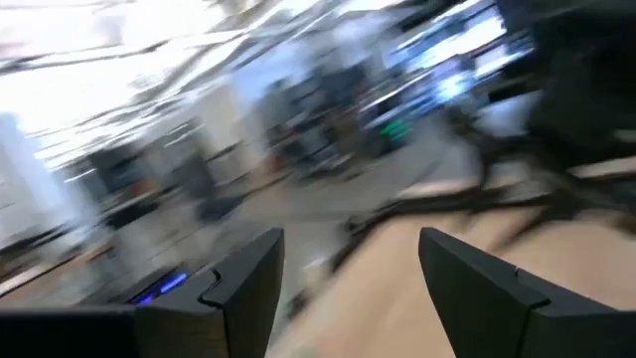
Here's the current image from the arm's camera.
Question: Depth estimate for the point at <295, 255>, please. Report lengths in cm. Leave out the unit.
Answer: 284

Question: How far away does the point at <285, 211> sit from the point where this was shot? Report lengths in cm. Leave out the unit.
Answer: 419

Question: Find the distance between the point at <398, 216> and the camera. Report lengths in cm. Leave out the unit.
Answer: 77

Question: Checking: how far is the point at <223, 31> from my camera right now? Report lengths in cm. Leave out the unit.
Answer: 438

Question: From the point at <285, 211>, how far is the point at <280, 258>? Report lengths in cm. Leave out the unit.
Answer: 413

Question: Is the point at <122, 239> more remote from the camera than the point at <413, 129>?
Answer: no

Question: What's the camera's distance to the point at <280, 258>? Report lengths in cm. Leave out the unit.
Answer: 10

